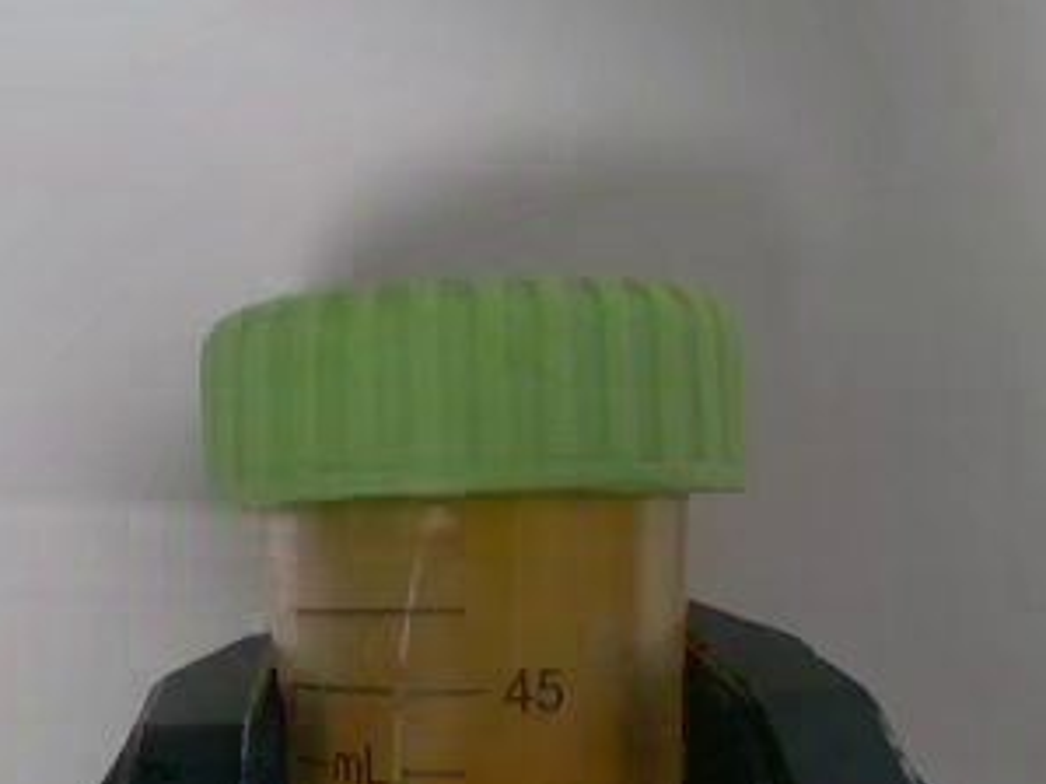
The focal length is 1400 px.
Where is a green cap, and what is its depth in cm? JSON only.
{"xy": [519, 383], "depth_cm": 7.8}
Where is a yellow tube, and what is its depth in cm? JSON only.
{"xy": [481, 645], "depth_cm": 8.0}
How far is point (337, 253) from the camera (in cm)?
10.9
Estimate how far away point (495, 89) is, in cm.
10.9
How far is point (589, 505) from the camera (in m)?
0.082
